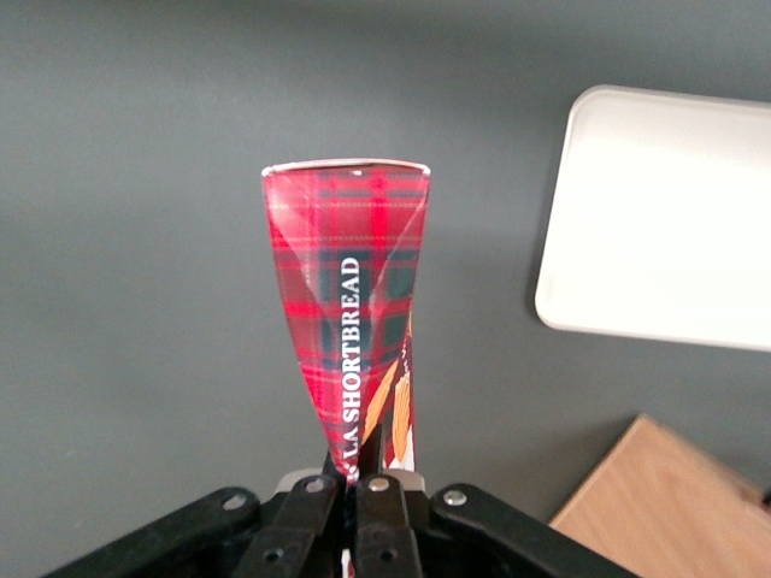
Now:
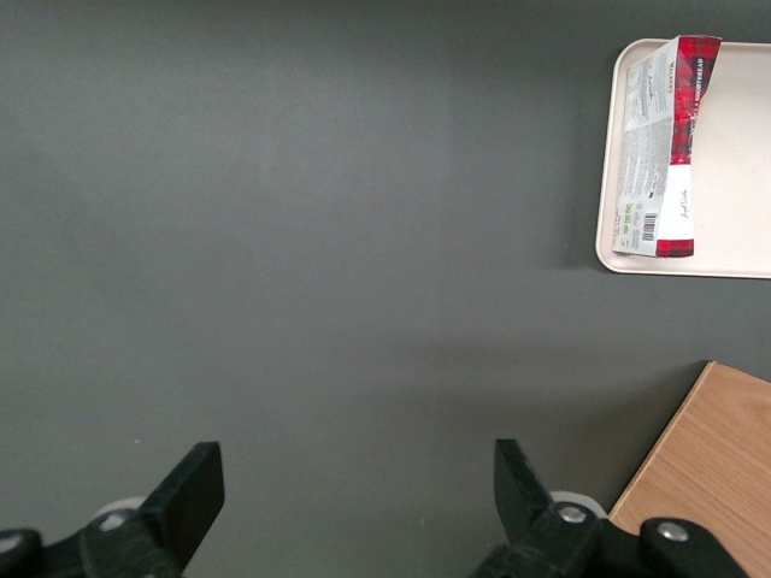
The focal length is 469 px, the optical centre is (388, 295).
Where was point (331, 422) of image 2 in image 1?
[263, 447]
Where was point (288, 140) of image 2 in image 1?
[222, 171]
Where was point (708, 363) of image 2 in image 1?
[638, 416]
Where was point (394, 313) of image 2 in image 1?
hidden
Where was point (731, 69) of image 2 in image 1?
[693, 126]
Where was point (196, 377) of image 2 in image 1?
[131, 398]
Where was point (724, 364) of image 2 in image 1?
[654, 419]
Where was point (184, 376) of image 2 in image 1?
[119, 396]
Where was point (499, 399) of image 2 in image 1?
[428, 437]
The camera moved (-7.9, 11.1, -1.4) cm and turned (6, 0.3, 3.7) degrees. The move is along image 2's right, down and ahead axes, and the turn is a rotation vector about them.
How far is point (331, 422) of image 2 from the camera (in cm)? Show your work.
In image 1: (263, 447)
Lens distortion: small
With the camera's turn undone = (263, 447) rotated by (-6, -0.3, -3.7) degrees = (267, 512)
Parallax in y = 512 - 422 = 90 px
Pixels from centre = 512 - 295 = 217 px
Depth = (focal length * move down - pixels from centre * move ahead) / parallax = (469 * 11.1 - 217 * (-1.4)) / 90 = (5205.9 - (-303.8)) / 90 = 5509.7 / 90 = 61.2 cm
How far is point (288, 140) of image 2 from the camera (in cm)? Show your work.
In image 1: (222, 171)
Lens distortion: small
With the camera's turn undone = (222, 171) rotated by (-6, -0.3, -3.7) degrees = (217, 233)
Parallax in y = 233 - 140 = 93 px
Pixels from centre = 233 - 295 = -62 px
Depth = (focal length * move down - pixels from centre * move ahead) / parallax = (469 * 11.1 - (-62) * (-1.4)) / 93 = (5205.9 - 86.8) / 93 = 5119.1 / 93 = 55.0 cm
